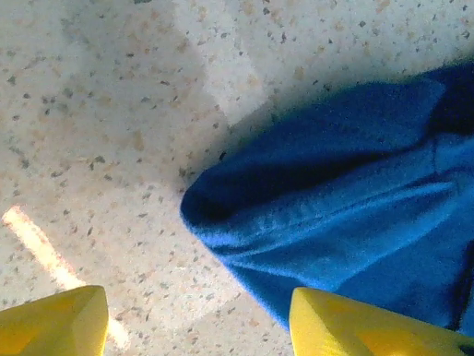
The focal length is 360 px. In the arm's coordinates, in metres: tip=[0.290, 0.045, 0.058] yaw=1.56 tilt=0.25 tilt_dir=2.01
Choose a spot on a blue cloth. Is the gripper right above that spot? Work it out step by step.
Blue cloth: at (358, 200)
Spot straight below the gripper: (171, 218)
Gap right in the picture ≈ 0.055 m
Gap up in the picture ≈ 0.017 m
Picture right, in the arm's axes = (cos(yaw), sin(yaw)) = (cos(1.56), sin(1.56)) = (0.011, 1.000)
Picture up, in the arm's axes = (-sin(yaw), cos(yaw)) = (-1.000, 0.011)
Move = gap right × picture right + gap up × picture up = 0.055 × (0.011, 1.000) + 0.017 × (-1.000, 0.011) = (-0.016, 0.055) m
New position = tip + move = (0.290, 0.045) + (-0.016, 0.055) = (0.274, 0.100) m
Length of the move = √((-0.016)² + 0.055²) = 0.057 m
Lined up (within 0.02 m)? 0.057 ≥ 0.02, so no
